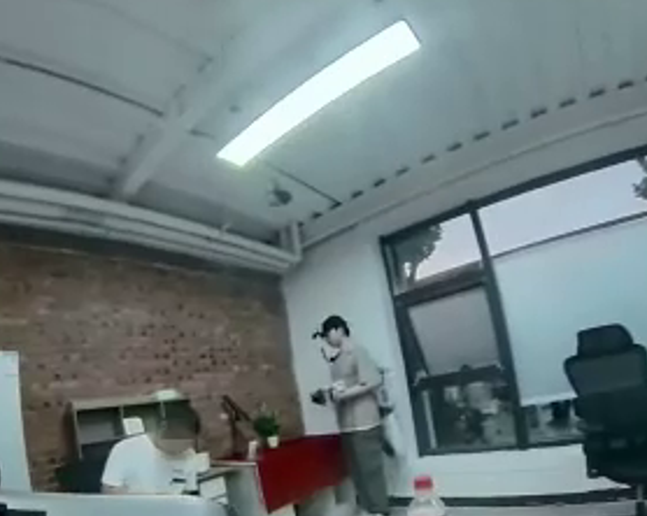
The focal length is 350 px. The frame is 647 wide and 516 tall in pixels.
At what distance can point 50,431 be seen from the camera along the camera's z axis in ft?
5.286

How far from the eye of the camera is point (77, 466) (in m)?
1.340

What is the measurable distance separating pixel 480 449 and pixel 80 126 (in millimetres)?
3786

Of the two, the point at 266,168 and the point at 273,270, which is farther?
the point at 273,270

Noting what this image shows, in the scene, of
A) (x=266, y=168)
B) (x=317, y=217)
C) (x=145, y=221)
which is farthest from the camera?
(x=317, y=217)

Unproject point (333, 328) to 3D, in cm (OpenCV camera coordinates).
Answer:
(8.3, 54.3, 270.8)

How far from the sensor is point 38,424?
5.181 feet

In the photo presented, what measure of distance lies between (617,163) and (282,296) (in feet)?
11.027

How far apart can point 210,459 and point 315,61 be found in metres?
2.782

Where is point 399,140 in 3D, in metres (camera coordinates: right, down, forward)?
(0.578, -0.928, 2.823)

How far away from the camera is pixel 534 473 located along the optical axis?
7.012 feet

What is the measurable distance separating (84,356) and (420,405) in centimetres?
276.0

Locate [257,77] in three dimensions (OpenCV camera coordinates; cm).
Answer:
(-36.8, -105.7, 205.9)

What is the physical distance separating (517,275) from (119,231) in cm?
310.9

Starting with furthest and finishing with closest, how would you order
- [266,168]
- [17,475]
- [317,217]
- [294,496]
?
[317,217], [266,168], [294,496], [17,475]

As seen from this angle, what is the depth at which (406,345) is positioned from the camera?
3.177 m

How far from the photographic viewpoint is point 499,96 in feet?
7.994

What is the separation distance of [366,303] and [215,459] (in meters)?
1.943

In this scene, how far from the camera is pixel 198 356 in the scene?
8.852 ft

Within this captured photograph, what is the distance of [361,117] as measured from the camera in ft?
8.310

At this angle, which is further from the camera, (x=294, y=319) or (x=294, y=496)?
(x=294, y=319)

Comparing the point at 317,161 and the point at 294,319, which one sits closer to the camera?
the point at 317,161

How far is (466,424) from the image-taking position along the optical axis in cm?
267.6
